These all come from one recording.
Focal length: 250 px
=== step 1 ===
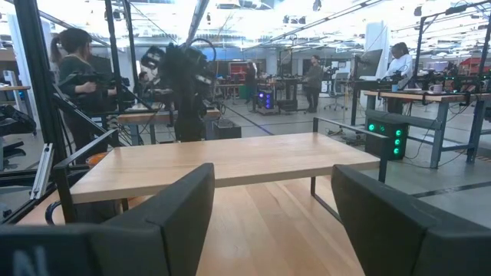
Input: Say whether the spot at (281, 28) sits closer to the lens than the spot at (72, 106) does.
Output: no
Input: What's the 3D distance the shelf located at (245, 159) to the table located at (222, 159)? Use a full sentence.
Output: The shelf located at (245, 159) and the table located at (222, 159) sit about 3.6 cm from each other.
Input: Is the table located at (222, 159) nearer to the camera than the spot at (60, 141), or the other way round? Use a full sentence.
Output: Of the spot at (60, 141) and the table located at (222, 159), the lower depth value goes to the table located at (222, 159).
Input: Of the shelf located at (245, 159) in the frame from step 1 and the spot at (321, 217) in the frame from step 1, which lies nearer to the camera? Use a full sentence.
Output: Between the shelf located at (245, 159) in the frame from step 1 and the spot at (321, 217) in the frame from step 1, the lens is nearest to the shelf located at (245, 159) in the frame from step 1.
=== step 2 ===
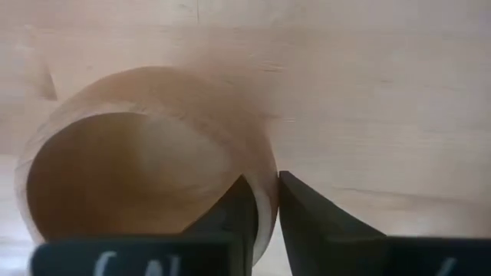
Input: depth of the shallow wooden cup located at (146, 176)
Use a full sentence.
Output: The distance between the lens and the shallow wooden cup located at (146, 176) is 13.0 cm.
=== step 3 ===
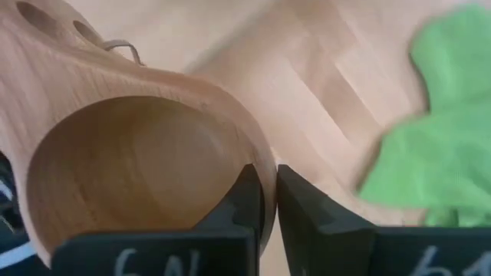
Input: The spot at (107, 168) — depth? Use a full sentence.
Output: The distance between the lens and the spot at (107, 168) is 12.9 cm.
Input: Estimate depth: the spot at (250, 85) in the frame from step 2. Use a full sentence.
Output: Seen from the camera, the spot at (250, 85) in the frame from step 2 lies at a depth of 14.8 cm.
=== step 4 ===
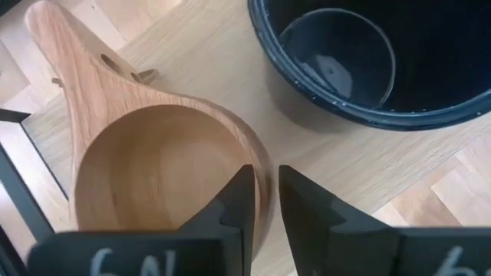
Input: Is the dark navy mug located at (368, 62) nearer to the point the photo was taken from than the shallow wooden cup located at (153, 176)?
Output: no
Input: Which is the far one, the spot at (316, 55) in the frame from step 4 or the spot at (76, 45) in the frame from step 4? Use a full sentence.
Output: Out of the spot at (316, 55) in the frame from step 4 and the spot at (76, 45) in the frame from step 4, the one further from the camera is the spot at (316, 55) in the frame from step 4.
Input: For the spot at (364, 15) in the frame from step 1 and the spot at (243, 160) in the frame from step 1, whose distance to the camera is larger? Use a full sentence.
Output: Of the spot at (364, 15) in the frame from step 1 and the spot at (243, 160) in the frame from step 1, the one with the larger depth is the spot at (364, 15) in the frame from step 1.
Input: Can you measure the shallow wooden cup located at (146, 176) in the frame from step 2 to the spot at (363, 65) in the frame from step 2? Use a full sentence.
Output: The shallow wooden cup located at (146, 176) in the frame from step 2 and the spot at (363, 65) in the frame from step 2 are 13.1 cm apart.
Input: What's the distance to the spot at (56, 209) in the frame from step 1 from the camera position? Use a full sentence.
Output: Looking through the camera, the spot at (56, 209) in the frame from step 1 is about 53.6 cm away.
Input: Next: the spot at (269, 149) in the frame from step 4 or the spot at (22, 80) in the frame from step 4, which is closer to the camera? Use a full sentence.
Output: Of the spot at (269, 149) in the frame from step 4 and the spot at (22, 80) in the frame from step 4, the camera is closer to the spot at (269, 149) in the frame from step 4.
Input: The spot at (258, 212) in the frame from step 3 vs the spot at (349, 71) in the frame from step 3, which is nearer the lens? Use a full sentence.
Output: For the spot at (258, 212) in the frame from step 3 versus the spot at (349, 71) in the frame from step 3, closer to the camera is the spot at (258, 212) in the frame from step 3.
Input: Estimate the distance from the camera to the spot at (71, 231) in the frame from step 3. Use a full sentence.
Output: Measured from the camera, the spot at (71, 231) in the frame from step 3 is 11.2 cm away.
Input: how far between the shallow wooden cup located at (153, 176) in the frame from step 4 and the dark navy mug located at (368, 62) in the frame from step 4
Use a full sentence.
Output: The dark navy mug located at (368, 62) in the frame from step 4 lies at a distance from the shallow wooden cup located at (153, 176) in the frame from step 4 of about 16.0 cm.
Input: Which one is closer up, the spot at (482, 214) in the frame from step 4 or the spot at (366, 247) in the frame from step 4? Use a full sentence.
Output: Between the spot at (482, 214) in the frame from step 4 and the spot at (366, 247) in the frame from step 4, the one that comes first in depth is the spot at (366, 247) in the frame from step 4.
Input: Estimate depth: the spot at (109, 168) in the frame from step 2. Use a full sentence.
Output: Judging by eye, the spot at (109, 168) in the frame from step 2 is 12.0 cm from the camera.
